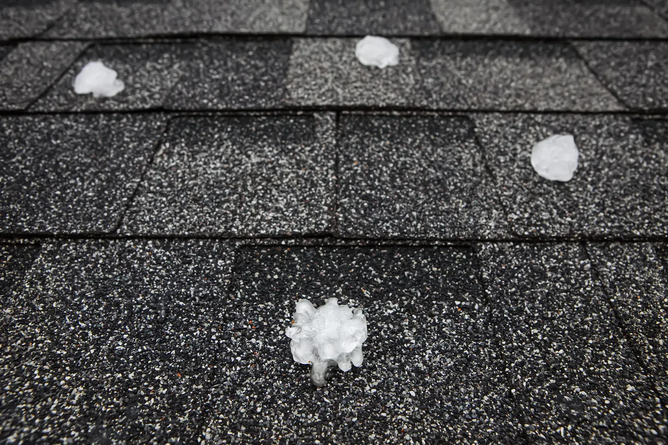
the depth at the shingle at pixel (239, 178)?
361 mm.
how far away is the shingle at pixel (239, 178) from the melting ice chunk at pixel (327, 337)
131 mm.
From the camera's point of view, which is nearer: the surface at (369, 119) or the melting ice chunk at pixel (327, 337)?
The melting ice chunk at pixel (327, 337).
ok so the surface at (411, 286) and the surface at (193, 22), which one is further away from the camera in this shot
The surface at (193, 22).
What is the direct line distance between the surface at (369, 119) and the surface at (241, 112)?
93 mm.
Please tell me the depth of the surface at (241, 112) as seen from the camera.
402 mm.
Kindly provide the distance between the surface at (193, 22) and the surface at (411, 286).
318 mm.
